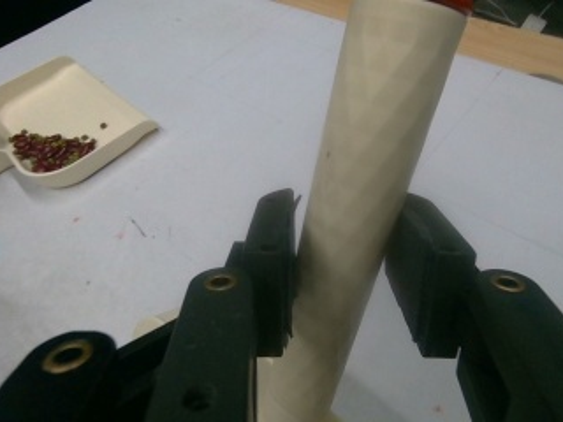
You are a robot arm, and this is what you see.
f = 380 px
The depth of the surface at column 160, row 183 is 30cm.
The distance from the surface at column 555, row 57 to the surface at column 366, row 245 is 37cm.
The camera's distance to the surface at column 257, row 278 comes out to 8cm.
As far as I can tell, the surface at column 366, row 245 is 9cm from the camera.
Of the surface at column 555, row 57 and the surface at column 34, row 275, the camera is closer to the surface at column 34, row 275.
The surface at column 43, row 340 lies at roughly 24cm from the camera.
